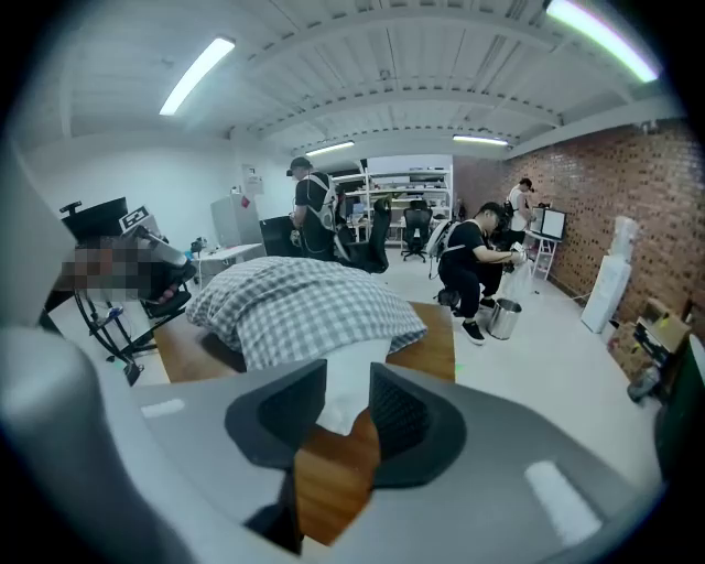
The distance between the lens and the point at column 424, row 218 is 2.62 m.
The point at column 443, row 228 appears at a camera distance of 1.47 m.
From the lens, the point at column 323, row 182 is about 1.42 m away.
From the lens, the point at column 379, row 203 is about 1.66 m away.
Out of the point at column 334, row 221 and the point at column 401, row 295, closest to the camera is the point at column 334, row 221.
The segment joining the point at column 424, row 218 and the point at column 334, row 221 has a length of 1.82 m.
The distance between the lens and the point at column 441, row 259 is 1.47 m.
